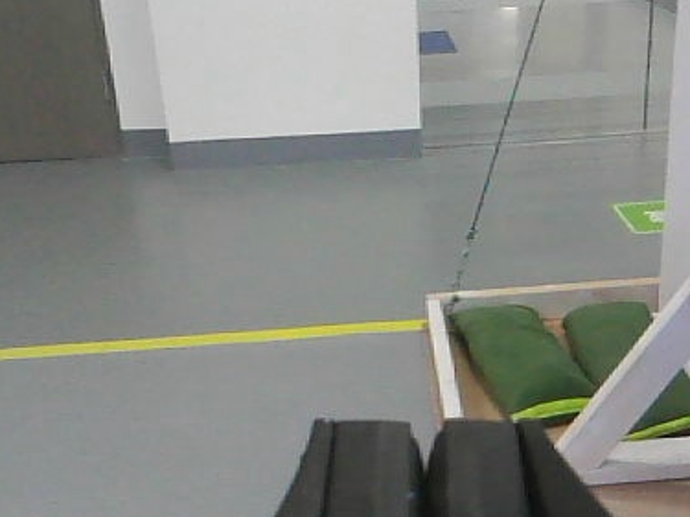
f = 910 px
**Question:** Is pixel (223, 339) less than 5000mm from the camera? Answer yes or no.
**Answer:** yes

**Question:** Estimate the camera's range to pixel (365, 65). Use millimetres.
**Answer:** roughly 3427mm

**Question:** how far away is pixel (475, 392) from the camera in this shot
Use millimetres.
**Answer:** roughly 1858mm

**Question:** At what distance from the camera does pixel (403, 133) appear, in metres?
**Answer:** roughly 3.520m

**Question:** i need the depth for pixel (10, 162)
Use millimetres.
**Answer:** roughly 3888mm

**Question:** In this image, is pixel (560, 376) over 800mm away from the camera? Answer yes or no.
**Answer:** yes

